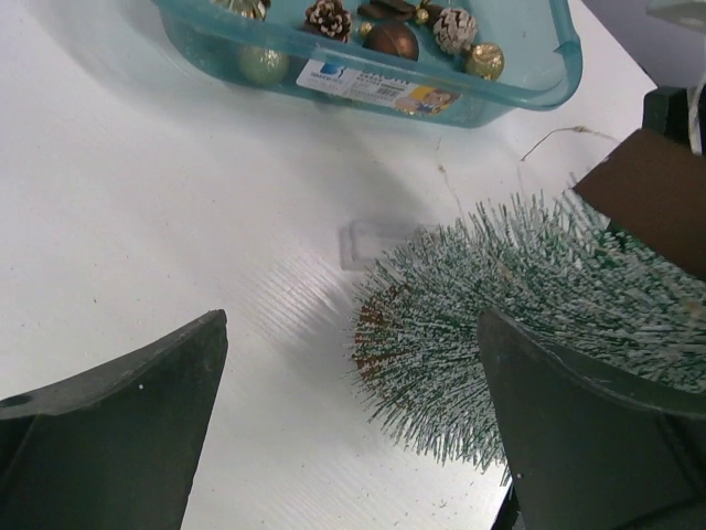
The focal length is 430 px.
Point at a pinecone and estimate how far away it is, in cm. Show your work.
Pixel: (455, 30)
Endpoints: (432, 31), (477, 31)
Size in pixels = 477 - 432 = 45 px
Physical size ~ 4.1 cm
Depth = focal length * physical size / size in pixels = 430 * 4.1 / 45 = 39.2 cm
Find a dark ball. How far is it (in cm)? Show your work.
Pixel: (391, 38)
Endpoints: (370, 31), (417, 43)
Size in pixels = sqrt((417 - 370)**2 + (43 - 31)**2) = 49 px
Physical size ~ 4.0 cm
Depth = focal length * physical size / size in pixels = 430 * 4.0 / 49 = 35.1 cm
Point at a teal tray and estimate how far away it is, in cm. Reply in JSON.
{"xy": [533, 30], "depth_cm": 41.3}
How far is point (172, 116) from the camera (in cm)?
30.2
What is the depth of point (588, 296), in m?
0.157
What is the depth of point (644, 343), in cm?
14.3
